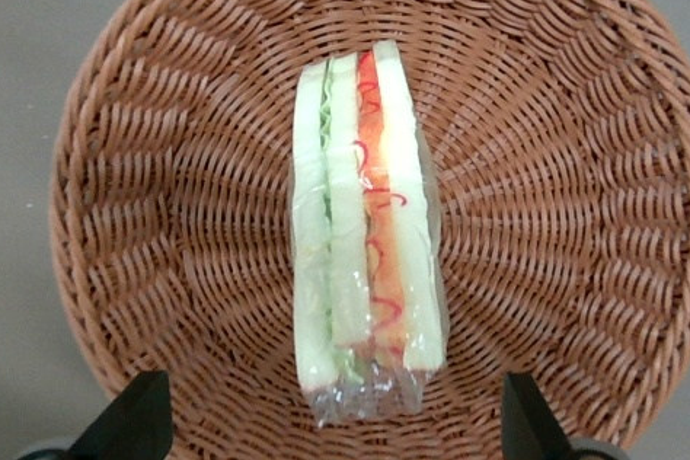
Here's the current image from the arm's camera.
The horizontal and vertical correction to target the basket seen at (x=568, y=136) is 10.4cm to the right and 6.4cm up.
Taken left-right from the claw, the wrapped sandwich seen at (x=364, y=238) is located 0.6cm to the right.
The wrapped sandwich seen at (x=364, y=238) lies ahead of the gripper tips, along the gripper axis, by 3.6cm.
Depth-wise, along the approach, the basket seen at (x=568, y=136) lies in front of the fingers by 12.6cm.
